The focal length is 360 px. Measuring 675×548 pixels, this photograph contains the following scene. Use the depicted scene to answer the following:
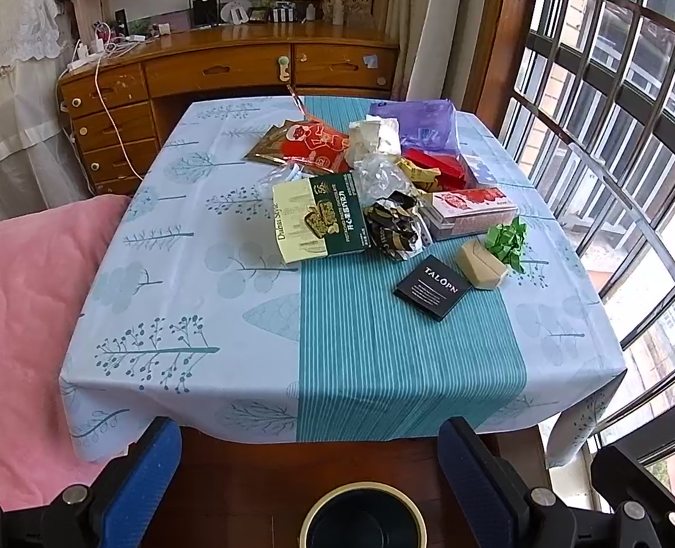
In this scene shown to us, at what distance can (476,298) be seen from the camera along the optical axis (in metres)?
0.376

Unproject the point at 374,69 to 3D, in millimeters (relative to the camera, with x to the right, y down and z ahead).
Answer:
(134, -683, 1051)

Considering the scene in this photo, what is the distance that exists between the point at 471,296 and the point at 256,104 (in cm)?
57.3

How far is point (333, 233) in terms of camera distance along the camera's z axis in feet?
1.210

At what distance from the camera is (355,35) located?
1.021 meters

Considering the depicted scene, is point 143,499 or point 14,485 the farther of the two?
point 14,485

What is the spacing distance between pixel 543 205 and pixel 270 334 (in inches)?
19.44

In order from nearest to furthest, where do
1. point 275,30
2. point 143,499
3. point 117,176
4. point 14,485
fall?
point 143,499
point 14,485
point 275,30
point 117,176

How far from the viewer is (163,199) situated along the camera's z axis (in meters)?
0.447

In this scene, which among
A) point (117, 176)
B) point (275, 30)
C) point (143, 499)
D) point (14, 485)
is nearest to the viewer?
point (143, 499)

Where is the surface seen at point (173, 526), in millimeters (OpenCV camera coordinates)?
(-402, 619, 661)

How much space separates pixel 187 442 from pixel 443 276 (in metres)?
0.806

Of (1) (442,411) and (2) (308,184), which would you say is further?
(2) (308,184)

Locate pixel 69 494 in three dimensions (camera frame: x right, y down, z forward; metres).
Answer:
(-0.065, 0.052, 0.057)

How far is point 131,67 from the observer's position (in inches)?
35.30

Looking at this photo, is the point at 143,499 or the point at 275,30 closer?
the point at 143,499

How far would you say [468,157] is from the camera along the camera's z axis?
1.726 ft

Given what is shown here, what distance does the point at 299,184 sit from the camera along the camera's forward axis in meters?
0.376

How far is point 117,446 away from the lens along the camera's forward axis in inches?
13.40

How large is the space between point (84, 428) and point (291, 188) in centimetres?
35.1

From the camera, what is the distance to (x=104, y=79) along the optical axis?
2.925 ft

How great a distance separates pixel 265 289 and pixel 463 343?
0.205 m

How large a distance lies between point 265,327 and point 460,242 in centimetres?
26.2
